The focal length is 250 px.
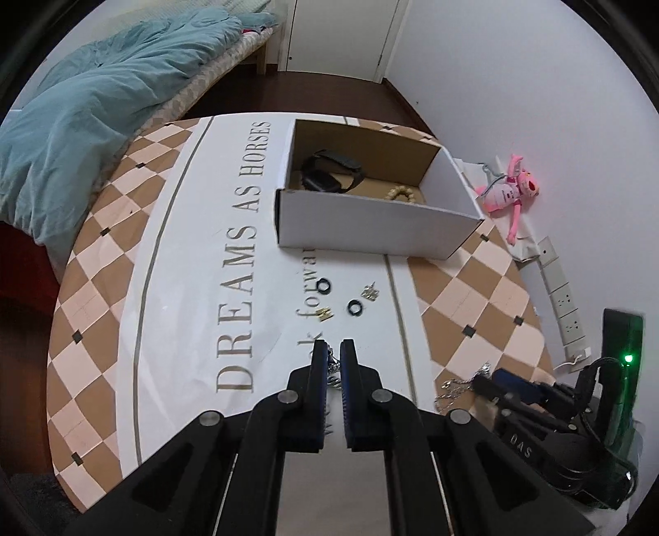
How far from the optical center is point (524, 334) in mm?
224

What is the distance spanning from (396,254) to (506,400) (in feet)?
0.551

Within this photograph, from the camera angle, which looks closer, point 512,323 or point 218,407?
point 218,407

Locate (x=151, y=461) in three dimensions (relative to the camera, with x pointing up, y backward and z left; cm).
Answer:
(-4.7, -4.0, 4.7)

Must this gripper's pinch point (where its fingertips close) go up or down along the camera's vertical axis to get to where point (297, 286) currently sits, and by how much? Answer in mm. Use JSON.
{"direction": "up", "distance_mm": 30}

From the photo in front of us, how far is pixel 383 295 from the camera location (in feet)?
0.725

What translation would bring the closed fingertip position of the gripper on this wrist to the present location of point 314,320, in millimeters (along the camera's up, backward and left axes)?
(3, -68, 14)

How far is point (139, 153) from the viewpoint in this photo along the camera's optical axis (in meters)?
0.259

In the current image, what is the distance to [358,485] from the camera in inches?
5.54

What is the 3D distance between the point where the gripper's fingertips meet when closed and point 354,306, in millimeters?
83

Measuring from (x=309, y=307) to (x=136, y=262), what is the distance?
6.84 inches

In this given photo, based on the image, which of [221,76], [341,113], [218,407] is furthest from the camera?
[341,113]

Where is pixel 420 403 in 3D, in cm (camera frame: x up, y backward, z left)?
(-10.0, -17.9, -7.2)

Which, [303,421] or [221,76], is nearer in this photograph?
[303,421]

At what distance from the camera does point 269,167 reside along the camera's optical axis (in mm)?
276

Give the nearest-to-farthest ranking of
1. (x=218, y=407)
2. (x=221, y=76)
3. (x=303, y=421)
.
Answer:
(x=303, y=421) < (x=218, y=407) < (x=221, y=76)

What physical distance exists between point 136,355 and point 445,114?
5.041 ft

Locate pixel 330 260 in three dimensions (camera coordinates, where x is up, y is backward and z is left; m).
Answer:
(0.018, -0.227, 0.001)

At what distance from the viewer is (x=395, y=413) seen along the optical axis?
6.5 centimetres

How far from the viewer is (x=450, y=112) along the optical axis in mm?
1011

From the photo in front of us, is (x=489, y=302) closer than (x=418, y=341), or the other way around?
(x=418, y=341)

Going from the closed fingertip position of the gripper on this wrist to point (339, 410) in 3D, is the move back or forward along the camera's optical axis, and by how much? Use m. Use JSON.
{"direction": "forward", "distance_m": 0.038}

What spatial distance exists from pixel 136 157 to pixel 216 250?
242 millimetres

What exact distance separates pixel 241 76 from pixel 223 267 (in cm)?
216.6

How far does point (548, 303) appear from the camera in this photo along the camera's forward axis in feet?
1.955

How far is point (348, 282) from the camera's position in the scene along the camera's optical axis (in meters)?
0.220

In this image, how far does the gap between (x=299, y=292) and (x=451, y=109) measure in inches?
54.16
